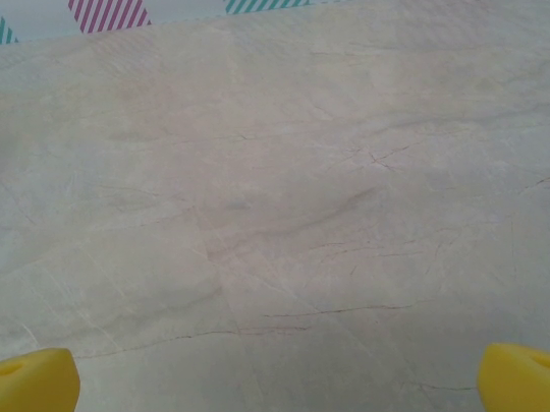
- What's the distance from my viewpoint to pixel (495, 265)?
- 7.0 in or so.
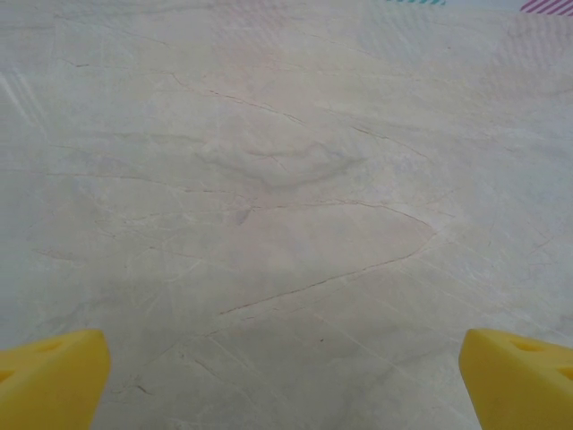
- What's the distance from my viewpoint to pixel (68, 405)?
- 3.1 in or so.
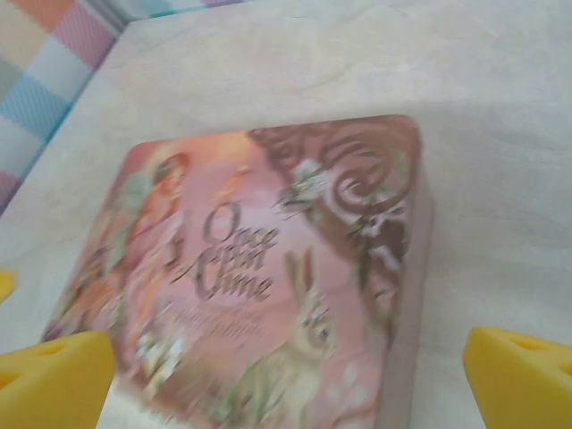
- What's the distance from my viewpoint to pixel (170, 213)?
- 9.6 in or so.
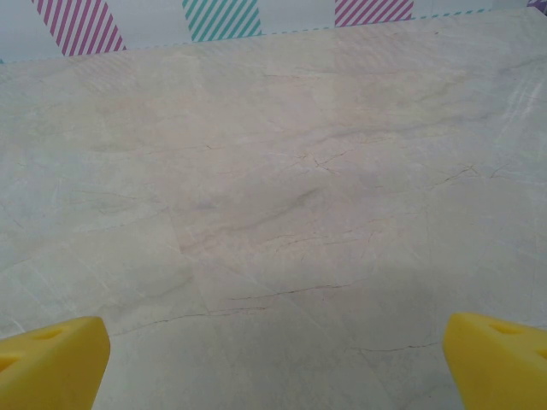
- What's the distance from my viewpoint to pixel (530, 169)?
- 8.3 in or so.
